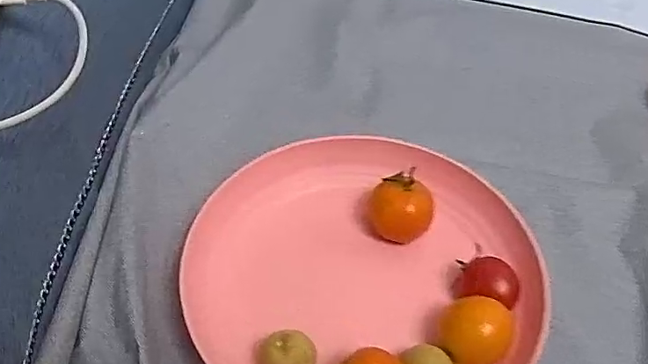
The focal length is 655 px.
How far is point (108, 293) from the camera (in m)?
0.334
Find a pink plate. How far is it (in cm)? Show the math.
Location: (261, 243)
Opposite edges: (185, 240), (548, 324)
Apparent size = √((548 - 185)² + (324 - 240)²) = 373 px
Actual size ≈ 19.9 cm
Distance from the camera = focal length · actual size / apparent size = 655 · 19.9 / 373 = 34.9 cm
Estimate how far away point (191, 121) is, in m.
0.416
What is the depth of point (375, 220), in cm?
37.2
